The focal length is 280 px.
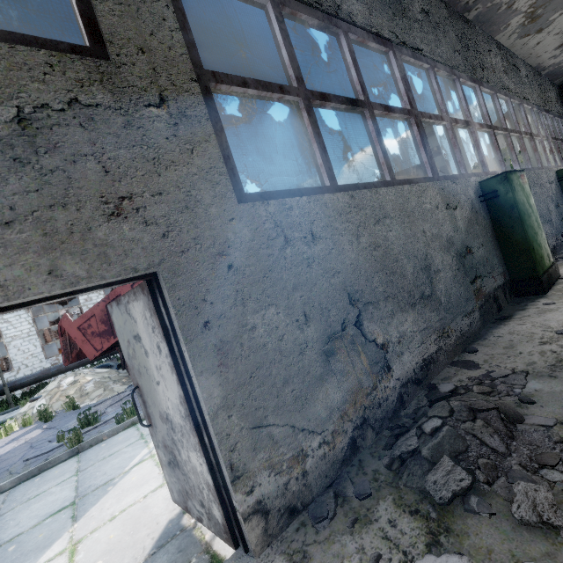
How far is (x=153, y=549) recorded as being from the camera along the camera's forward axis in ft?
8.35

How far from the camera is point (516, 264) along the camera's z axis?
564cm

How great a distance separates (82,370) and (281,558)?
12327 millimetres

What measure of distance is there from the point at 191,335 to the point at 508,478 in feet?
8.07

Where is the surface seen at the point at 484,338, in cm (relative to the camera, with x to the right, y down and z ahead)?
(315, 88, 438)

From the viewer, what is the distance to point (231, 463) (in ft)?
6.72

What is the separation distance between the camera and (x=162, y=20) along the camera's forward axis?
7.79ft

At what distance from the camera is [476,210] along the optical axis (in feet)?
17.9

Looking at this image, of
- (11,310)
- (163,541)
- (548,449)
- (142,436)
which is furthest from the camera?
(142,436)

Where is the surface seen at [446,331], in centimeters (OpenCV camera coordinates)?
(237, 71, 405)

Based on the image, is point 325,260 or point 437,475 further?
point 325,260

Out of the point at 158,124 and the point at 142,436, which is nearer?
the point at 158,124

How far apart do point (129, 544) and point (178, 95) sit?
412 centimetres

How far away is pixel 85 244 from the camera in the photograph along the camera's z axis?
1.78 m

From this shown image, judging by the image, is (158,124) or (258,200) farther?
(258,200)

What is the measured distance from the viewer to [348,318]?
9.78 feet

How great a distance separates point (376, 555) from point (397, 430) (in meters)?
1.26

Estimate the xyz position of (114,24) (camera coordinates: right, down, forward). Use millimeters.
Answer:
(-1268, -1957, 2141)

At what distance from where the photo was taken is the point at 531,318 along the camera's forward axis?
177 inches

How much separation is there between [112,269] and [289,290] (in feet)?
4.68

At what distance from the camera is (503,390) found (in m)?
2.97

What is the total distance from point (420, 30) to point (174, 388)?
752 cm

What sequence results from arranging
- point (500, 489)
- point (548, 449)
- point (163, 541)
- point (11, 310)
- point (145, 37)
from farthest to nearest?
point (163, 541), point (145, 37), point (548, 449), point (500, 489), point (11, 310)
